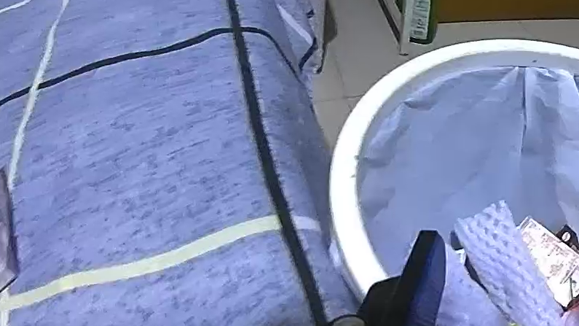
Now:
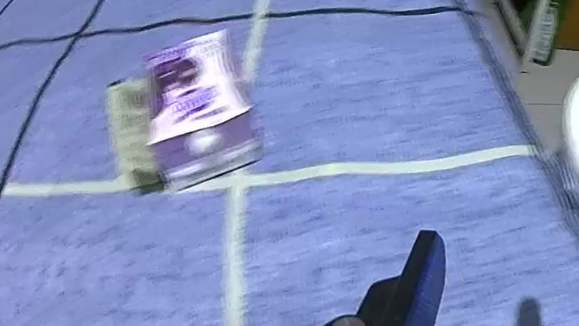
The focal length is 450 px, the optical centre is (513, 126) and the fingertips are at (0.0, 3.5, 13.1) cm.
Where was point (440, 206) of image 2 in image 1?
[167, 319]
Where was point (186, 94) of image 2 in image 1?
out of view
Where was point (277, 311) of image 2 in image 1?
out of view
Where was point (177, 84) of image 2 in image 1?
out of view
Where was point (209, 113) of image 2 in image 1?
out of view
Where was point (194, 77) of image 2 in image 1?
out of view
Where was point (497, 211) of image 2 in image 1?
[226, 319]
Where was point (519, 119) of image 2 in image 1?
[270, 175]
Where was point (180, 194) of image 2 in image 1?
out of view
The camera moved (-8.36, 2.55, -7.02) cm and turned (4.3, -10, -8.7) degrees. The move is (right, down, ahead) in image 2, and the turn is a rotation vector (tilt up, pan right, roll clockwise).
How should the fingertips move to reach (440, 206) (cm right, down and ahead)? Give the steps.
Same point in image 1: (167, 319)
Lens distortion: too large to triangulate
Estimated depth: about 20.5 cm
Right of the camera = (x - centre x) * depth / focal length = (440 - 513) * 20.5 / 450 = -3.3 cm
Down from the camera = (y - centre y) * depth / focal length = (206 - 126) * 20.5 / 450 = 3.6 cm
Offset = (right, down, depth) - fingertips = (-3.3, 3.6, 20.5) - (0.0, 3.5, 13.1) = (-3.3, 0.1, 7.4) cm
Between the fingers? no
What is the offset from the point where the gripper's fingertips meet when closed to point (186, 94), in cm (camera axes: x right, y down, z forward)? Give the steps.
Same point in image 1: out of view, so can't triangulate
Estimated depth: about 17.0 cm
Right of the camera: about -15.4 cm
Down from the camera: about -1.5 cm
Offset = (right, down, depth) - fingertips = (-15.4, -1.5, 17.0) - (0.0, 3.5, 13.1) = (-15.4, -5.0, 3.9) cm
Between the fingers? no
